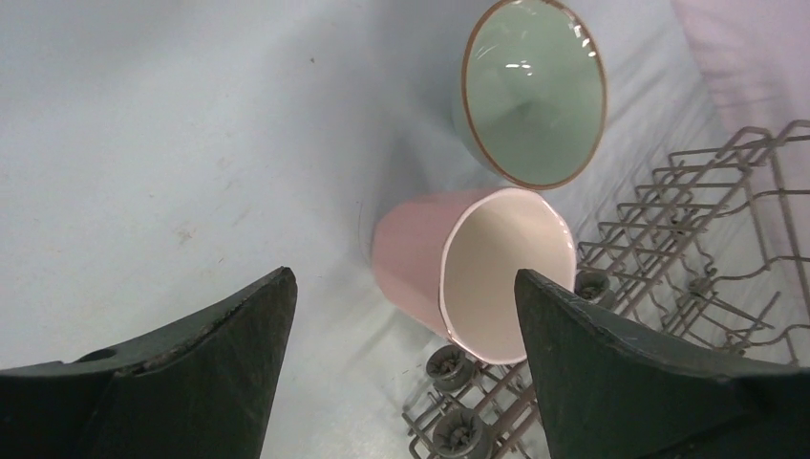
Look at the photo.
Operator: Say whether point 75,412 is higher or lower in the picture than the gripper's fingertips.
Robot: lower
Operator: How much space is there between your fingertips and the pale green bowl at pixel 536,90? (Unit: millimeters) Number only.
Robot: 218
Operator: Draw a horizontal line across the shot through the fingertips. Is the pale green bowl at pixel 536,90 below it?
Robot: no
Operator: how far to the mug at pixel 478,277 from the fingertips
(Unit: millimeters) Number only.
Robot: 97
